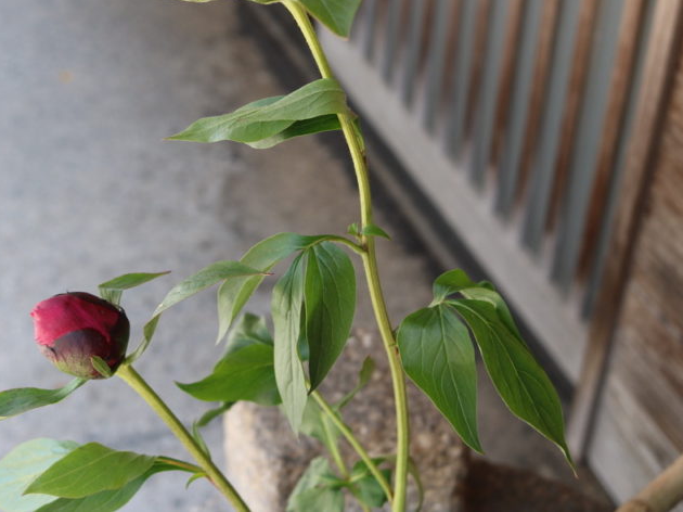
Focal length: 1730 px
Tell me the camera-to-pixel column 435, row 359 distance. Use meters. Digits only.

0.642

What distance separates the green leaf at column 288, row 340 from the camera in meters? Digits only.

0.657

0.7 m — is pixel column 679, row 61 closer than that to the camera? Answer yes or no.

no

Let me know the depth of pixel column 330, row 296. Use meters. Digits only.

0.657

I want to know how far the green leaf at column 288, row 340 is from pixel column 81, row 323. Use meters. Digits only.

0.079

